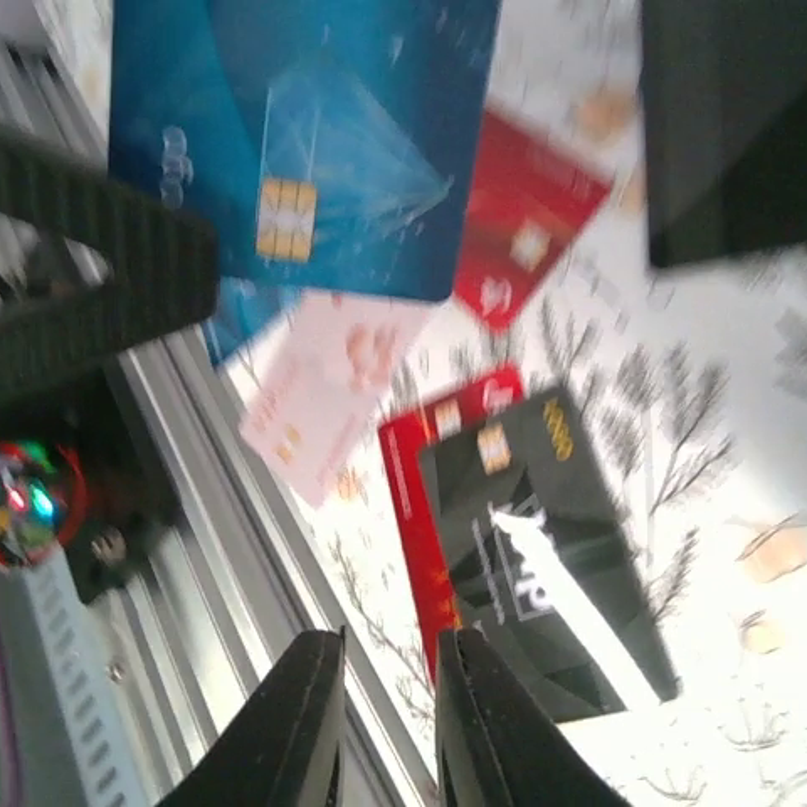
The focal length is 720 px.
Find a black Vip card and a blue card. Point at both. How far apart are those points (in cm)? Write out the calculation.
Black Vip card: at (513, 469), depth: about 20.6 cm
Blue card: at (295, 105), depth: about 10.3 cm
Difference in the image plane: about 7.8 cm
Depth difference = 20.6 - 10.3 = 10.3 cm
Straight-line distance = sqrt(difference in the image plane^2 + depth difference^2) = sqrt(7.8^2 + 10.3^2) = 12.9 cm
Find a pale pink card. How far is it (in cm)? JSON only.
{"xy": [353, 332], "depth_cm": 25.1}
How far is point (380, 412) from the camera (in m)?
0.240
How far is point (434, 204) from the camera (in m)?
0.110
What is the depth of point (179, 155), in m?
0.105
